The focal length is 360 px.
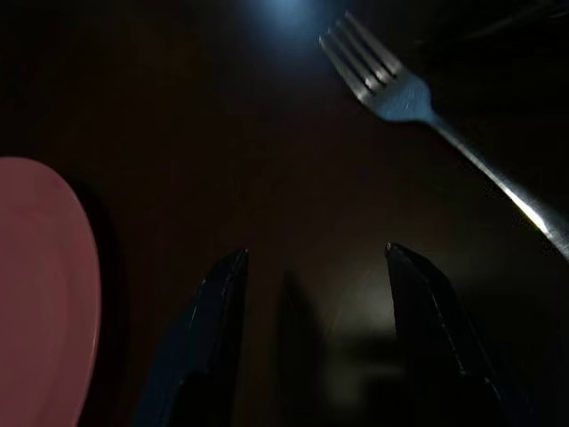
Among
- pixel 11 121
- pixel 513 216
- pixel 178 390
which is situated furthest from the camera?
pixel 11 121

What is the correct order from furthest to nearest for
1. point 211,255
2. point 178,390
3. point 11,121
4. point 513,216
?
point 11,121, point 211,255, point 513,216, point 178,390

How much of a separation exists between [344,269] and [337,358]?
0.108 ft

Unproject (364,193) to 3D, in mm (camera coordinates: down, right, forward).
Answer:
(-8, 31, 148)

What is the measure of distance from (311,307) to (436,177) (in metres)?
0.07

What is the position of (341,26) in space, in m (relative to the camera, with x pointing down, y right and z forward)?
(-0.092, 0.026, 0.175)

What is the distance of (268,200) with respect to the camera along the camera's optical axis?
0.17 meters

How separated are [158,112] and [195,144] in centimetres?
3.8

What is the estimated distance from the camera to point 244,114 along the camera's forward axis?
18.6 cm

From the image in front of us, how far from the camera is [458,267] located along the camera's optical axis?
125mm

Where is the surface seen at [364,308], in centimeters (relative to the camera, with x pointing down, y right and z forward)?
(3.5, 2.8, 13.3)

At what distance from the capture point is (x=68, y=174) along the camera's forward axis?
216 millimetres

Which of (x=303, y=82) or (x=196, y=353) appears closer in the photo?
(x=196, y=353)

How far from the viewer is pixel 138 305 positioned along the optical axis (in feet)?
0.56

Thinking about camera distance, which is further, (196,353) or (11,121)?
(11,121)

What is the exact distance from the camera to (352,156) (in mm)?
155

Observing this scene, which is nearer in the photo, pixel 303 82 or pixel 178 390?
pixel 178 390

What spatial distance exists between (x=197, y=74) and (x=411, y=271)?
0.17 meters

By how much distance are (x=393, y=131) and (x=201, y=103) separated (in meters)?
0.11

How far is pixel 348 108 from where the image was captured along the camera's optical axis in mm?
162

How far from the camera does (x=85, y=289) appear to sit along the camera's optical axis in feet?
0.54

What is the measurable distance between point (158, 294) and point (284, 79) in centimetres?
12.2

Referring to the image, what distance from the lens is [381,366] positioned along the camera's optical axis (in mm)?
125
